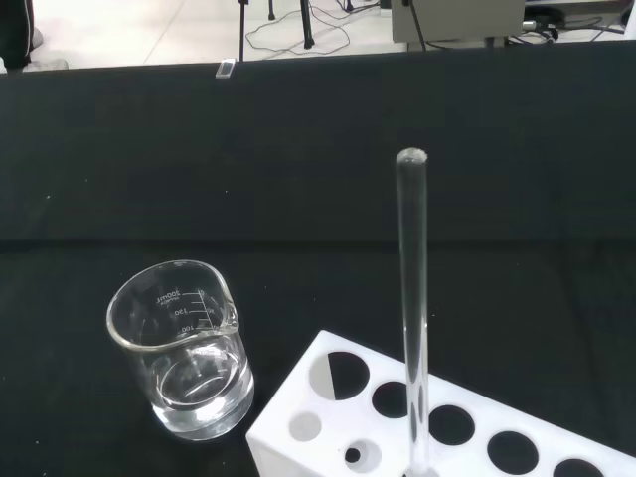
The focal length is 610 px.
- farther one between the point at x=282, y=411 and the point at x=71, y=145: the point at x=71, y=145
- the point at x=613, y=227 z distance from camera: 48.4 cm
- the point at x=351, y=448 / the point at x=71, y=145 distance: 51.9 cm
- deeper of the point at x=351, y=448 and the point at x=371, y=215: the point at x=371, y=215
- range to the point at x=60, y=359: 44.4 cm
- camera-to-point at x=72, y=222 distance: 56.5 cm
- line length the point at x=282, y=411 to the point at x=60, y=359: 22.8 cm
